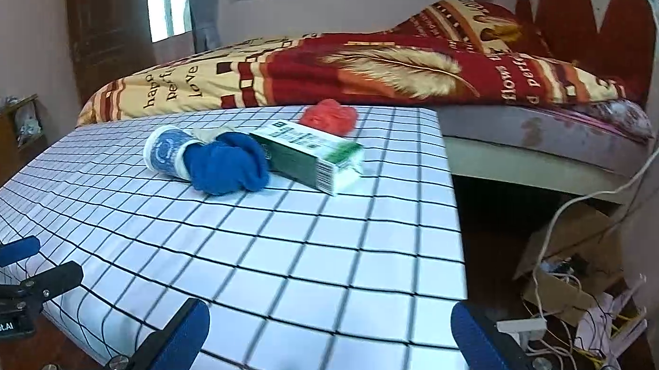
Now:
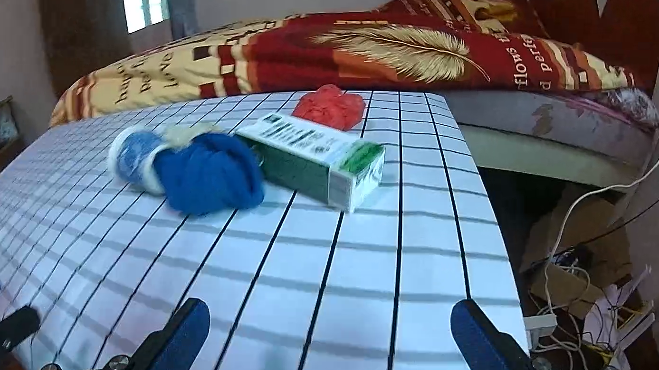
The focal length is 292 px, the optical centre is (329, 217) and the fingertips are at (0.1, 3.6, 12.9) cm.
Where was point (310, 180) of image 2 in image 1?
[304, 169]
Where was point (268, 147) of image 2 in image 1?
[274, 144]
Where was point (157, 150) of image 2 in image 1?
[187, 144]
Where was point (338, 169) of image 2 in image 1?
[323, 160]
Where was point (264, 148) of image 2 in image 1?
[271, 145]
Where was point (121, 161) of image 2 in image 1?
[156, 152]
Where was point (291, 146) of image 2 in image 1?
[291, 143]
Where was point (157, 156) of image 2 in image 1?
[187, 148]
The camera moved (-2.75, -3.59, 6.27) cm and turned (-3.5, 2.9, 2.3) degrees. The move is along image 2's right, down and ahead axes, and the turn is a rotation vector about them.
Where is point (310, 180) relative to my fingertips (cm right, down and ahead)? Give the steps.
Match in image 1: (304, 169)
Lens distortion: small
Without the rotation = (304, 169) rotated by (3.5, -2.9, -2.3) degrees = (286, 152)
Parallax in y = 152 − 180 = -28 px
Pixels from centre = 152 − 217 = -65 px
Depth = (focal length × move down − pixels from centre × move ahead) / parallax = (292 × (-3.59) − (-65) × 6.27) / (-28) = (-1048.28 − (-407.55)) / (-28) = -640.73 / (-28) = 22.9 cm
Right of the camera = (x − centre x) × depth / focal length = (310 − 329) × 22.9 / 292 = -1.5 cm
Down from the camera = (y − centre y) × depth / focal length = (180 − 217) × 22.9 / 292 = -2.9 cm
Offset = (right, down, depth) − fingertips = (-1.5, -2.9, 22.9) − (0.1, 3.6, 12.9) = (-1.6, -6.5, 10.0) cm
If I closed now, would that point be between the fingertips? no
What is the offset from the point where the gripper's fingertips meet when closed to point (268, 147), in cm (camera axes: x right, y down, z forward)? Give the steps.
Match in image 1: (274, 144)
Lens distortion: small
Without the rotation = (274, 144) rotated by (3.5, -2.9, -2.3) degrees = (254, 126)
Parallax in y = 126 − 147 = -21 px
Pixels from centre = 126 − 217 = -91 px
Depth = (focal length × move down − pixels from centre × move ahead) / parallax = (292 × (-3.59) − (-91) × 6.27) / (-21) = (-1048.28 − (-570.57)) / (-21) = -477.71 / (-21) = 22.7 cm
Right of the camera ≈ -4.9 cm
Down from the camera ≈ -5.7 cm
Offset = (right, down, depth) − fingertips = (-4.9, -5.7, 22.7) − (0.1, 3.6, 12.9) = (-5.0, -9.3, 9.8) cm
If I closed now, would that point be between the fingertips? no
